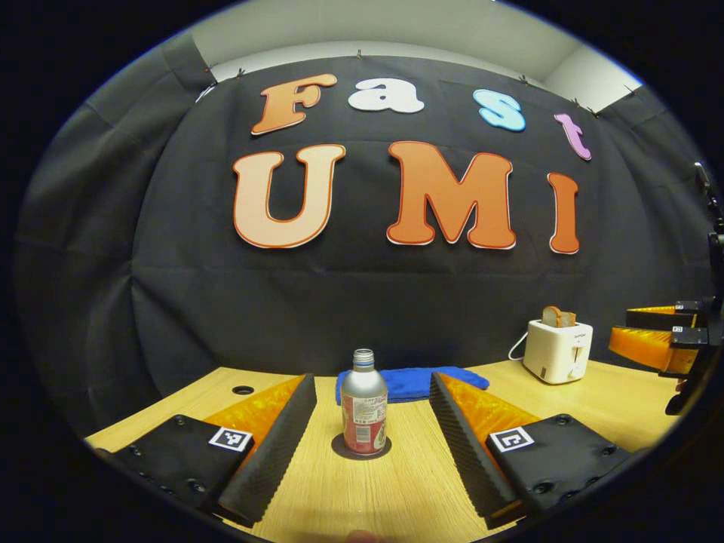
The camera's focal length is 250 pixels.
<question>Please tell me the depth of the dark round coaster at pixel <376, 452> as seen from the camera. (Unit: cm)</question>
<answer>About 26.3 centimeters</answer>
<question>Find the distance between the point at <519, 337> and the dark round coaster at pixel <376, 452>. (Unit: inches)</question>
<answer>About 23.2 inches</answer>
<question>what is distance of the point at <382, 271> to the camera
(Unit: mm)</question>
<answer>About 601 millimeters</answer>
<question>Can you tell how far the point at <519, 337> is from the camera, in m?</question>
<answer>About 0.609 meters</answer>
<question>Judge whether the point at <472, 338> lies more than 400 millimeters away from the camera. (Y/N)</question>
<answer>Y</answer>
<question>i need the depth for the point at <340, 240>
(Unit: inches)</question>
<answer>About 23.7 inches</answer>
